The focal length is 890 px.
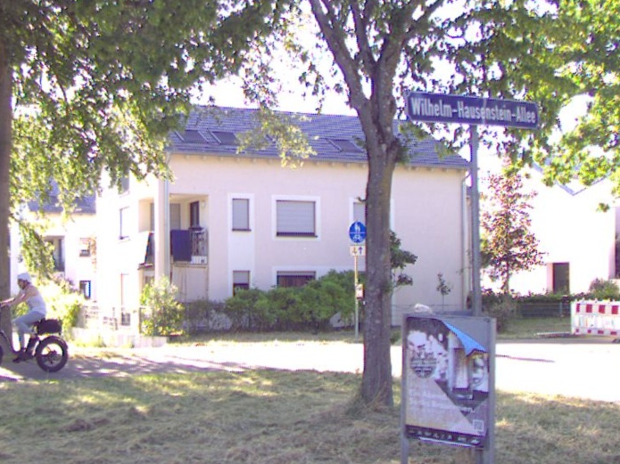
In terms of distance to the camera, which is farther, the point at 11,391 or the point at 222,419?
the point at 11,391

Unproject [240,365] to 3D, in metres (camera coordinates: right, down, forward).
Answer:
(-1.22, 2.22, 15.14)

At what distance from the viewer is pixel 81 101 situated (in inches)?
796

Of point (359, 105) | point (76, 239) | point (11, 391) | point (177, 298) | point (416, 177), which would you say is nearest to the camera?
point (359, 105)

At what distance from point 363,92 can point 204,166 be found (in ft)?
87.6

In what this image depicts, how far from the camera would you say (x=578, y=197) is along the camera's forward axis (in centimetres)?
5975

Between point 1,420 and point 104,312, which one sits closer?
point 1,420

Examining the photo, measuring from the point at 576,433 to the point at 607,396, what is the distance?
13.8ft

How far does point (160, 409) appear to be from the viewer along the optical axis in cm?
910

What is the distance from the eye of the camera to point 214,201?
116 feet

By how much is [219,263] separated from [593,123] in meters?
16.1

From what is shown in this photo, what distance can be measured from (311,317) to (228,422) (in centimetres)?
2562

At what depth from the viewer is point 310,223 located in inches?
1480

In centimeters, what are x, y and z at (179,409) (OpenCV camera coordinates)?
(-139, 181, 923)

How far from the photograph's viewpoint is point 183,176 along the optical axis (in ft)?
114

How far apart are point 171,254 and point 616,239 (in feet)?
108

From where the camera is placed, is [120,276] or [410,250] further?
[120,276]

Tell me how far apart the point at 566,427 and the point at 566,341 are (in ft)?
49.5

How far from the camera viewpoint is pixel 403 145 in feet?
30.2

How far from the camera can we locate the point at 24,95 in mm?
21122

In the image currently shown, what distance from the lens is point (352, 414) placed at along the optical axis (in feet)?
28.3

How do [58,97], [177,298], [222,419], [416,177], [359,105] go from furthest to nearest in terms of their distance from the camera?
[416,177], [177,298], [58,97], [359,105], [222,419]

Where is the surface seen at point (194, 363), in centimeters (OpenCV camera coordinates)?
(-212, 232, 1599)
